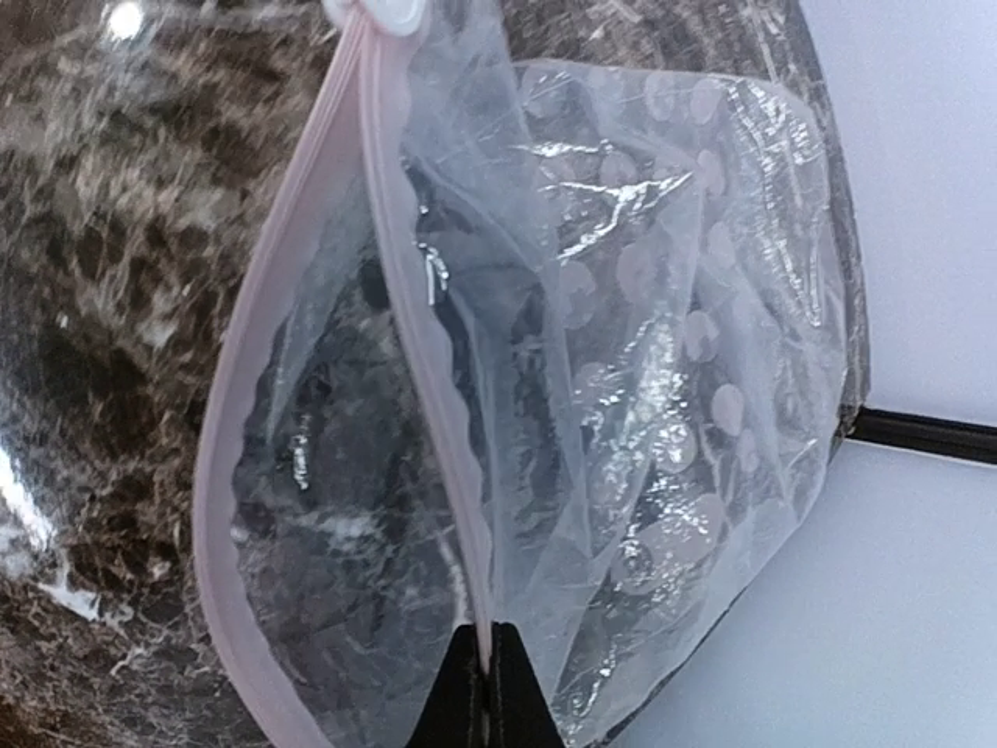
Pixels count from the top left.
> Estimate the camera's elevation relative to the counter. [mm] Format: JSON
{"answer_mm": 152}
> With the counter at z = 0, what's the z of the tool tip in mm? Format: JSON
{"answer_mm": 80}
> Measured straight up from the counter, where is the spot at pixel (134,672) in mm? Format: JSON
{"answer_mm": 0}
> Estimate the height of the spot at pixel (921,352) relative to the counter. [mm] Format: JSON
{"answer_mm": 51}
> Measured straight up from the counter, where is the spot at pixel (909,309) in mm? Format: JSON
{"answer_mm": 40}
